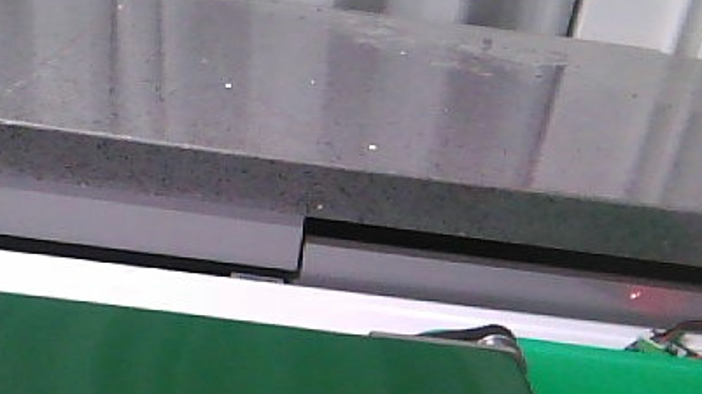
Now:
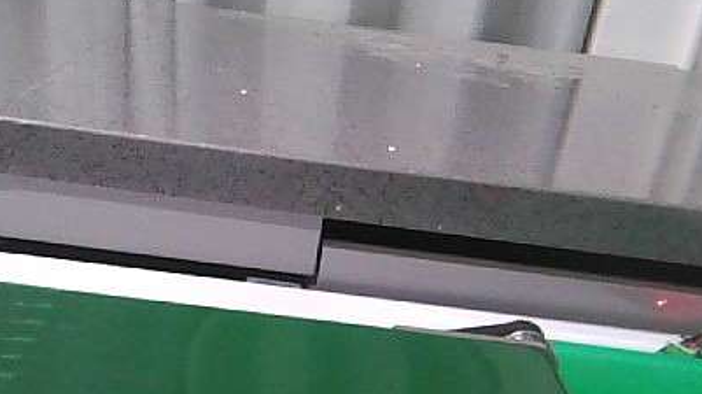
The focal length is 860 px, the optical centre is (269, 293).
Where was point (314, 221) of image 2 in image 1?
[296, 219]
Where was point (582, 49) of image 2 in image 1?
[567, 32]
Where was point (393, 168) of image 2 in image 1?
[373, 169]
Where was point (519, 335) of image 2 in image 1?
[490, 339]
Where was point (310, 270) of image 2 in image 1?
[293, 266]
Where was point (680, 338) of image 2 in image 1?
[651, 333]
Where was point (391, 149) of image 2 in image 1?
[372, 148]
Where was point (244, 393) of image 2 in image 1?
out of view
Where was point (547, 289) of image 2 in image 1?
[525, 284]
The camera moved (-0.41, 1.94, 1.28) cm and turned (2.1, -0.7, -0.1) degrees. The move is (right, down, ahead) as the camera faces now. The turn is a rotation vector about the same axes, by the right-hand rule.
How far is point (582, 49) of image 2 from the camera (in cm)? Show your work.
Match in image 1: (567, 32)
Lens distortion: small
Without the rotation = (567, 32) rotated by (-2.1, 0.7, 0.1) degrees = (576, 66)
Disparity in y = 66 - 49 = 17 px
Pixels from centre = 66 - 293 = -227 px
Depth = (focal length * move down - pixels from centre * move ahead) / disparity = (860 * 1.94 - (-227) * 1.28) / 17 = (1668.4 - (-290.56)) / 17 = 1958.96 / 17 = 115.2 cm
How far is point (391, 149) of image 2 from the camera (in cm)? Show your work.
Match in image 1: (372, 148)
Lens distortion: small
Without the rotation = (372, 148) rotated by (-2.1, 0.7, 0.1) degrees = (382, 180)
Disparity in y = 180 - 149 = 31 px
Pixels from centre = 180 - 293 = -113 px
Depth = (focal length * move down - pixels from centre * move ahead) / disparity = (860 * 1.94 - (-113) * 1.28) / 31 = (1668.4 - (-144.64)) / 31 = 1813.04 / 31 = 58.5 cm
